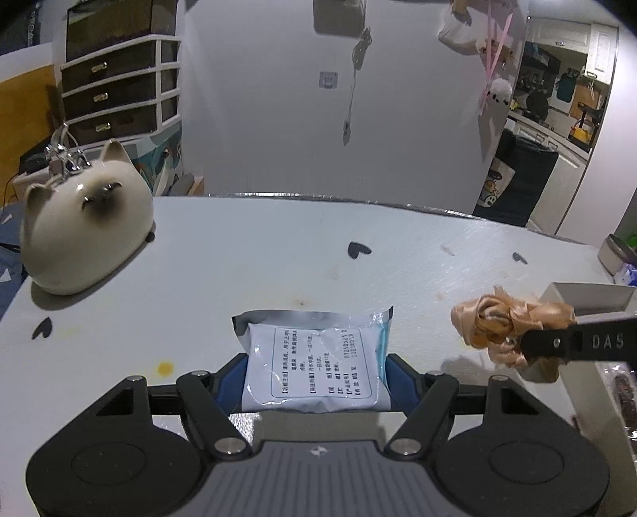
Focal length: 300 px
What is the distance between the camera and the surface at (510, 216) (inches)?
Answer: ~46.0 inches
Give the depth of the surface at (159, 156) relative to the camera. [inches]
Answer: ~27.2 inches
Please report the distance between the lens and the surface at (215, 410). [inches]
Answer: ~3.0 inches
